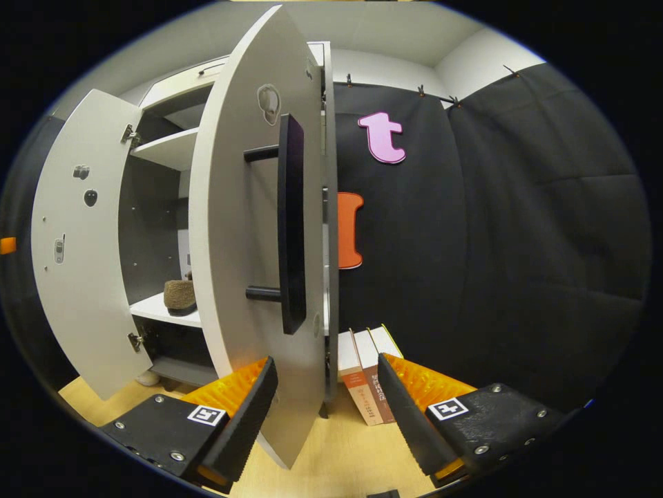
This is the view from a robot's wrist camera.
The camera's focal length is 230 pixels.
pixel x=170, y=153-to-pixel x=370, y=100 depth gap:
13.6 in
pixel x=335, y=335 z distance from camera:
13.7 in
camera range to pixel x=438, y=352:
30.8 in
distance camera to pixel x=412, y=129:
30.5 in
